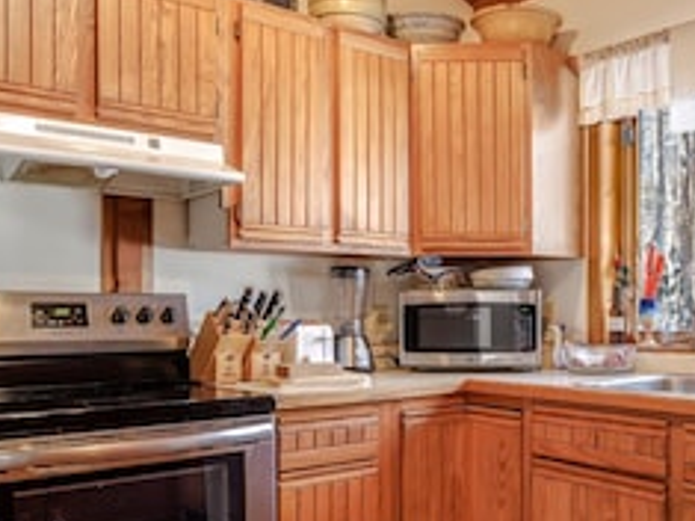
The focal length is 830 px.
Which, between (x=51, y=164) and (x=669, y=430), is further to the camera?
(x=51, y=164)

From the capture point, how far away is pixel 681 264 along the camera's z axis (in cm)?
310

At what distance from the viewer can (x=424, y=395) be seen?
111 inches

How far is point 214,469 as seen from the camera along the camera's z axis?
94.1 inches

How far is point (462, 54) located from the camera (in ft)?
11.0

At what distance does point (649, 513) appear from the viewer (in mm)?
2203

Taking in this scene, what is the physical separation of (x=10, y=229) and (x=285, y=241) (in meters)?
0.85

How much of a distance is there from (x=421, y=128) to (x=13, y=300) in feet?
5.16

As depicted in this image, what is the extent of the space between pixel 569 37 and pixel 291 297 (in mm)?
1617

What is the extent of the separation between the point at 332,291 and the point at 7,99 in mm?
1379

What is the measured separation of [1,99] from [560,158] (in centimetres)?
200

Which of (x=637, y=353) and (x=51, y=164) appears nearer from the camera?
(x=51, y=164)

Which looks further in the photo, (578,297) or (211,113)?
(578,297)

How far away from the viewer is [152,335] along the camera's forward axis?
297 cm

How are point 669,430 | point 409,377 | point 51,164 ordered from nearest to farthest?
point 669,430
point 51,164
point 409,377

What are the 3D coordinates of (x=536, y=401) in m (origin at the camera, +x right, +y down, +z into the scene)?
(0.62, 0.46, 2.61)

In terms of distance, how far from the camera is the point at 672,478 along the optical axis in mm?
2142

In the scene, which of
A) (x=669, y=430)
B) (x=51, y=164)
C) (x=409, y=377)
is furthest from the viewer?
(x=409, y=377)

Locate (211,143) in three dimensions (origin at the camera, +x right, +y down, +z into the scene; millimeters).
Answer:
(-411, -367, 2884)

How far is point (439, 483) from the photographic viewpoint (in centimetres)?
284

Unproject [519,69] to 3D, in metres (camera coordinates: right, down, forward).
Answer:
(0.70, -0.75, 3.33)

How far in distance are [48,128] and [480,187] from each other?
157cm

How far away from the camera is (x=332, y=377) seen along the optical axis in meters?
2.76
